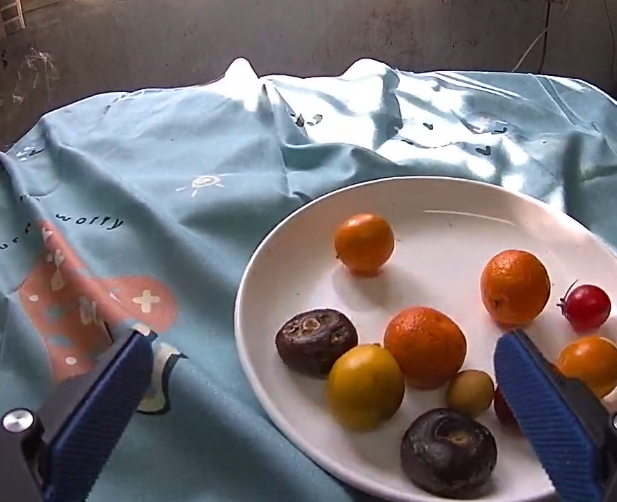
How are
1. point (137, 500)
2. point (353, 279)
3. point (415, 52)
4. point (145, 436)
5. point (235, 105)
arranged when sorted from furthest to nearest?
point (415, 52) > point (235, 105) > point (353, 279) > point (145, 436) > point (137, 500)

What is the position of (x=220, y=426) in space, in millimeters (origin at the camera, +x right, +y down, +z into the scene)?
(-39, 77, 174)

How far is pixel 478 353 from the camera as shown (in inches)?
9.20

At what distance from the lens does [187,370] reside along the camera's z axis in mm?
190

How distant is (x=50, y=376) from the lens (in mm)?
207

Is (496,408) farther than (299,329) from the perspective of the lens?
No

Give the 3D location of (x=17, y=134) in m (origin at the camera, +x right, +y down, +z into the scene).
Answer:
(-0.688, -0.253, 0.807)

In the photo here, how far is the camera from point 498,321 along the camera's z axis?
0.24m

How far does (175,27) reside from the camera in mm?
881

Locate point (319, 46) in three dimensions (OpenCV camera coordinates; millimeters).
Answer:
(26, -493, 952)

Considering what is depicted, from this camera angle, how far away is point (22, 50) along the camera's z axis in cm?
83.8

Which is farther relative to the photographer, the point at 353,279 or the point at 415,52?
the point at 415,52

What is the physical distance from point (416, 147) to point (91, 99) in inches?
18.64

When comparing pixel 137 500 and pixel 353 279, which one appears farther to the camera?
pixel 353 279

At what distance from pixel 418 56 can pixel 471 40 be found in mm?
155

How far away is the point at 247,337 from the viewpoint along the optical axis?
21.9 centimetres

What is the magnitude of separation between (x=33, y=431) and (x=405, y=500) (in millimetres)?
137

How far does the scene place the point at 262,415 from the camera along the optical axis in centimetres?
19.0

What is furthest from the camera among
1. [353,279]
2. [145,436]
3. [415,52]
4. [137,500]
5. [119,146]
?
[415,52]

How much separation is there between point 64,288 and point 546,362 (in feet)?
0.93

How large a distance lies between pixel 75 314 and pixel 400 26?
979 mm

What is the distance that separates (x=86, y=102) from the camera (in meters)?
0.54

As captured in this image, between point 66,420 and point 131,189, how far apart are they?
0.27 meters
